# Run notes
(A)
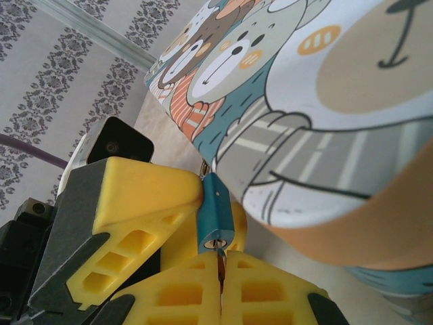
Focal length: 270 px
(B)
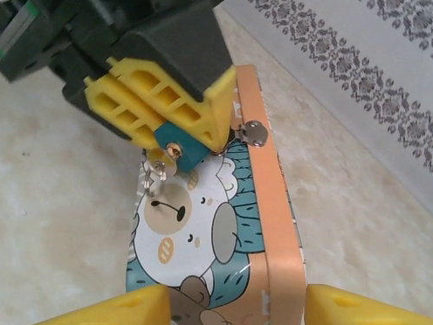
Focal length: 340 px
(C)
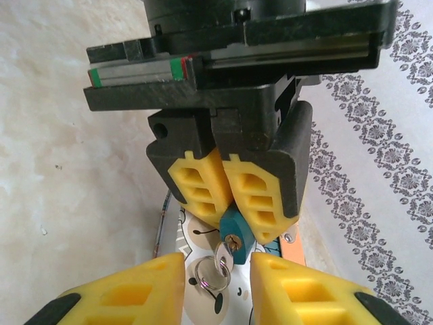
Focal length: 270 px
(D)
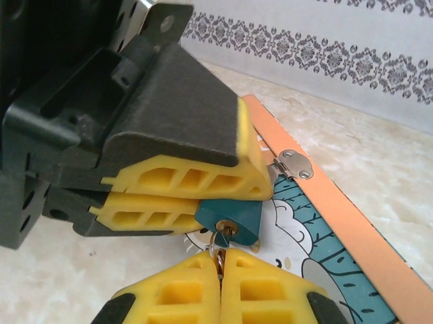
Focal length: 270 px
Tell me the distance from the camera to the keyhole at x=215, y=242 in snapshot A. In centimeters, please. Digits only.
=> 9.9
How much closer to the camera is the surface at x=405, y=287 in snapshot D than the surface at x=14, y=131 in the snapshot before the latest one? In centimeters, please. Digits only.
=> 12.1
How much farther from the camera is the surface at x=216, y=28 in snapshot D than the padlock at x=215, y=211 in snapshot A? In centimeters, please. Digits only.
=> 59.1
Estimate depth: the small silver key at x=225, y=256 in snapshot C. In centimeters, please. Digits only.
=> 12.1
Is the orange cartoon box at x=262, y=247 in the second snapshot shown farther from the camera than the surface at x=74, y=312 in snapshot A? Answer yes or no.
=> Yes
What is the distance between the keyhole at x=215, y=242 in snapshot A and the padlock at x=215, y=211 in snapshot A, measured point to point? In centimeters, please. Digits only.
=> 1.3
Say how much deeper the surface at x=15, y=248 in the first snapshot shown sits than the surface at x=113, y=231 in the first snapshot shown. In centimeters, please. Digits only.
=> 2.7
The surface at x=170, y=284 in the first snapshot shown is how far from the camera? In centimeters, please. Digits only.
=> 7.0
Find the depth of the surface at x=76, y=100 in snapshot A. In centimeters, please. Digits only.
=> 66.3
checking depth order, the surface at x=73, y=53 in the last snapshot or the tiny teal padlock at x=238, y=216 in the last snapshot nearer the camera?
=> surface at x=73, y=53 in the last snapshot
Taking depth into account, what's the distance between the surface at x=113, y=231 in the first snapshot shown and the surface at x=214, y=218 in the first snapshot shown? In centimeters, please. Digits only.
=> 3.4
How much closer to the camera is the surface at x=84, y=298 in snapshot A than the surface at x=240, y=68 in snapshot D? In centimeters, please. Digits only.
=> 59.5
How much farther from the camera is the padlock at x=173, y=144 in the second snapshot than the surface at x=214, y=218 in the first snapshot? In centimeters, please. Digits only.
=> 6.1
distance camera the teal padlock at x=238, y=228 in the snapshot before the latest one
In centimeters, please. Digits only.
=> 11.6
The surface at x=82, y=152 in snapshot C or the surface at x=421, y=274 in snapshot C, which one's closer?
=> surface at x=82, y=152 in snapshot C
